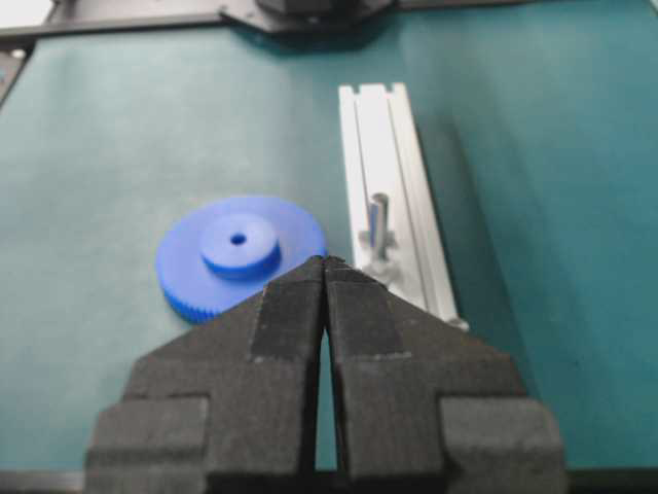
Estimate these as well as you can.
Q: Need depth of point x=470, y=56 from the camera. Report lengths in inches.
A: 26.1 in
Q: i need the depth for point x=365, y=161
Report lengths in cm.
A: 52.6 cm
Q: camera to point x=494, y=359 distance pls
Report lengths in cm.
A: 9.5 cm
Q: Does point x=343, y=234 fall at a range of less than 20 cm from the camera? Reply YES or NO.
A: NO
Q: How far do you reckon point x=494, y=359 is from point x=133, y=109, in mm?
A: 597 mm
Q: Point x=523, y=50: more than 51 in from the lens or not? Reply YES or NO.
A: NO
